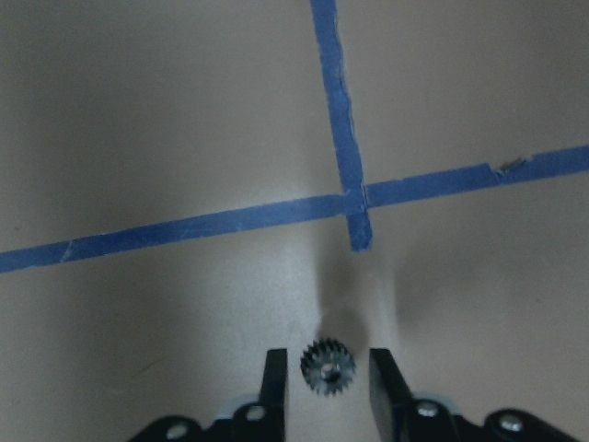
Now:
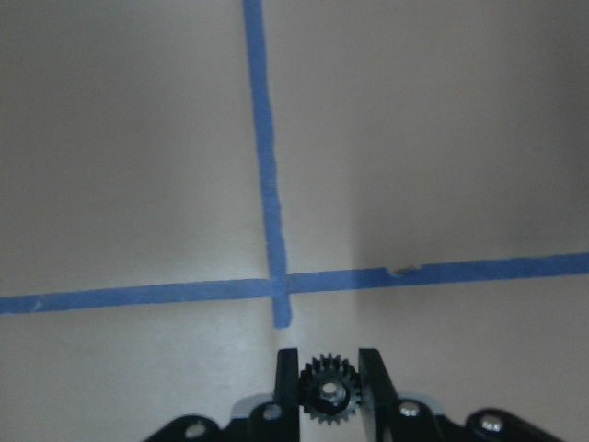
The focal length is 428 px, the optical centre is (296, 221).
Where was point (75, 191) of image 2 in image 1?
[94, 112]
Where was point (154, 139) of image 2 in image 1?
[182, 34]
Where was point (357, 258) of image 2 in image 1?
[451, 156]
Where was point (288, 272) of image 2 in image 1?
[365, 182]
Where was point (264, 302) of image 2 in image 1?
[338, 222]
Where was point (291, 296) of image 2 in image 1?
[370, 211]
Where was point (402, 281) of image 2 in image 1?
[509, 178]
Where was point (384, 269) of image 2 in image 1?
[485, 165]
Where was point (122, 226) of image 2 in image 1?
[156, 149]
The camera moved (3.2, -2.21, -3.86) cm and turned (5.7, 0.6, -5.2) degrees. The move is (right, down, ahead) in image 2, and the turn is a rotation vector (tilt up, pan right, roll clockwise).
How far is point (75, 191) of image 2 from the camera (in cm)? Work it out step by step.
Same point in image 1: (94, 112)
Lens distortion: small
Corrected for the turn = (94, 112) rotated by (-5.7, -0.6, 5.2) degrees = (102, 138)
Shift in y = 138 - 191 = -53 px
Pixels from centre = 138 - 221 = -83 px
Depth = (focal length · move down - pixels from centre · move ahead) / shift = (428 · (-2.21) - (-83) · (-3.86)) / (-53) = (-945.88 - 320.38) / (-53) = -1266.26 / (-53) = 23.9 cm
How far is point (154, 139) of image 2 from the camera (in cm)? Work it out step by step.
Same point in image 1: (182, 34)
Lens distortion: small
Corrected for the turn = (182, 34) rotated by (-5.7, -0.6, 5.2) degrees = (197, 73)
Shift in y = 73 - 139 = -66 px
Pixels from centre = 73 - 221 = -148 px
Depth = (focal length · move down - pixels from centre · move ahead) / shift = (428 · (-2.21) - (-148) · (-3.86)) / (-66) = (-945.88 - 571.28) / (-66) = -1517.16 / (-66) = 23.0 cm
